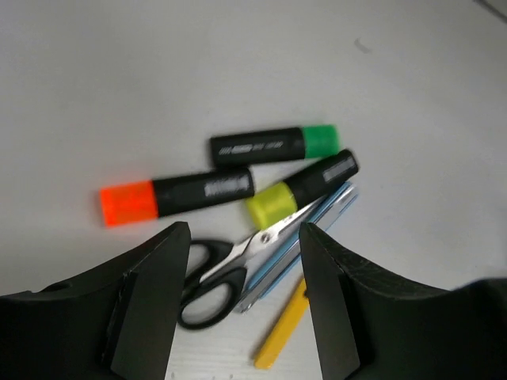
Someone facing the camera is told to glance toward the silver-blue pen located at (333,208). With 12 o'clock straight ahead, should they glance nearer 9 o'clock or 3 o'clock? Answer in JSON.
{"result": "9 o'clock"}
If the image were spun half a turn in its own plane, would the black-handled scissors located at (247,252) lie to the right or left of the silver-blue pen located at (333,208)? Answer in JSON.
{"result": "right"}
